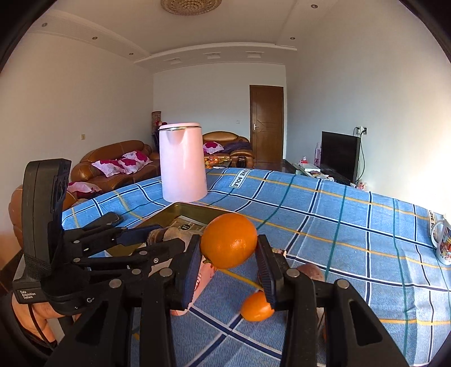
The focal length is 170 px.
Question: Does the orange at (x=229, y=237) or the tray at (x=204, y=214) sit farther from the camera?
Answer: The tray.

Question: What's the grasp width for the orange at (x=229, y=237)? Report lengths in mm.
Answer: Approximately 36 mm.

Question: how far away is the orange at (x=229, y=237) from the pink kettle at (x=183, y=179)
Report lengths in mm.
Answer: Approximately 377 mm.

Question: From the camera, how far is the pink kettle? Report lengths in mm.
Answer: Approximately 452 mm.

